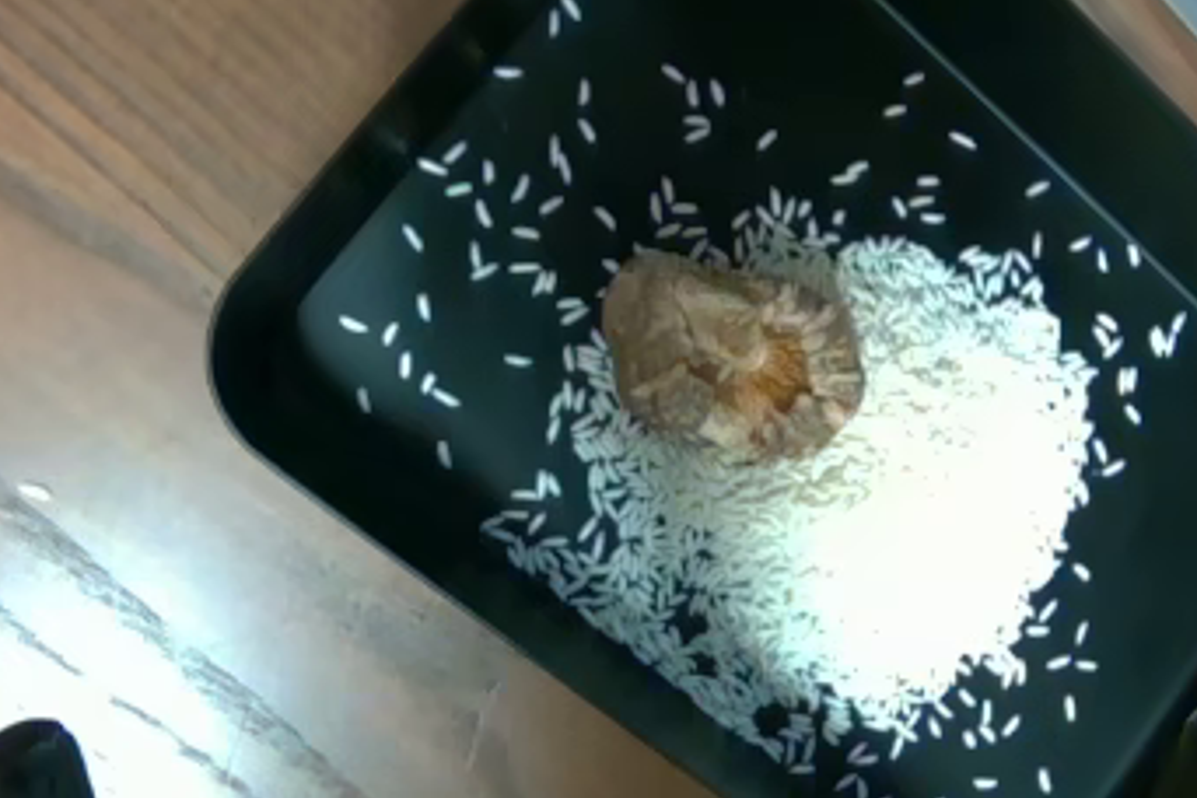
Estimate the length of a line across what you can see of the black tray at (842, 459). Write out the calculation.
True size ≈ 19.8 cm
Opposite edges: (625, 722), (1149, 89)
Size in pixels = √((1149 − 625)² + (722 − 89)²) = 822 px
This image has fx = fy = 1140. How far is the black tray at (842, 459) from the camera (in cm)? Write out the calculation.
Distance = focal length × true size / size in pixels = 1140 × 19.8 / 822 = 27.5 cm
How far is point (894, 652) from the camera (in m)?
0.29
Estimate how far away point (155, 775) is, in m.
0.26
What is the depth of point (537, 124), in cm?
26.8
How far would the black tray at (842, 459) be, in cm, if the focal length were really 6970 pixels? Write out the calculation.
Distance = focal length × true size / size in pixels = 6970 × 19.8 / 822 = 167.9 cm
